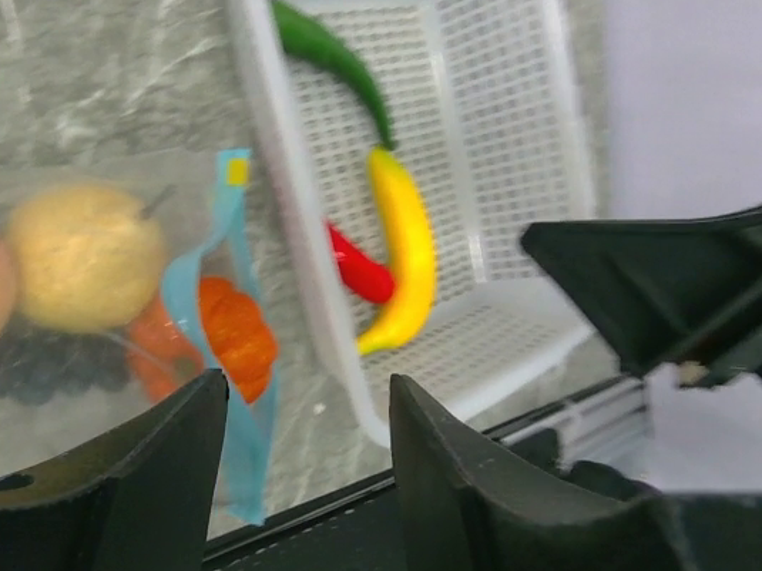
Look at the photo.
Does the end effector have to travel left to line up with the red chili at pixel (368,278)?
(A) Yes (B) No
(B) No
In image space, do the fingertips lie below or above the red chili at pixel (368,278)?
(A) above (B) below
(B) below
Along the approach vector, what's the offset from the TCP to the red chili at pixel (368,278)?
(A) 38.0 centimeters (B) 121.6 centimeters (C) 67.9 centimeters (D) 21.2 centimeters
(D) 21.2 centimeters
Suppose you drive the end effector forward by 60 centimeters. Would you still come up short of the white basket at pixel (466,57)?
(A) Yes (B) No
(B) No
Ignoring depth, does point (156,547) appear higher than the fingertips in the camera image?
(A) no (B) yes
(A) no
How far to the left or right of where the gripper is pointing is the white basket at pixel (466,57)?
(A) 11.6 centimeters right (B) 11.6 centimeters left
(A) 11.6 centimeters right
